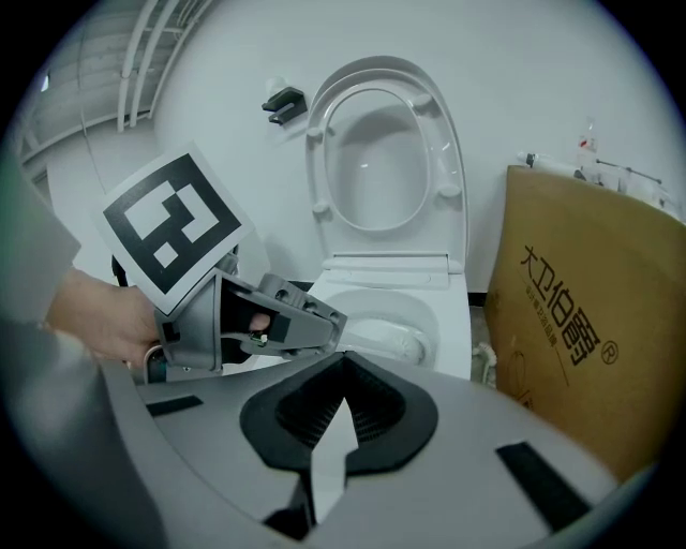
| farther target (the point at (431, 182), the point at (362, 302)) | The point at (362, 302). |
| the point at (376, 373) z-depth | 0.075 m. |
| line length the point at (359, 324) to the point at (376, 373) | 0.382 m. |
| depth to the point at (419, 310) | 0.324 m. |
